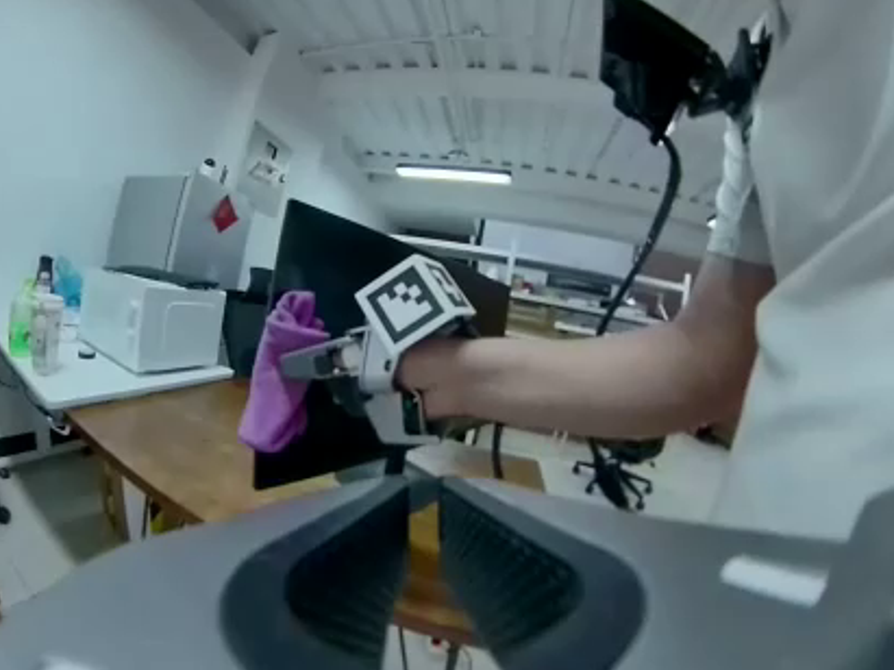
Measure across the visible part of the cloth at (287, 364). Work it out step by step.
Real size ~ 17.6 cm
Endpoints: (265, 453), (305, 292)
Size in the image = sqrt((305 - 265)**2 + (453 - 292)**2) = 166 px
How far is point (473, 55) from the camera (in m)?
1.866
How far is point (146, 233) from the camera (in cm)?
126.0
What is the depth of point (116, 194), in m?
1.317
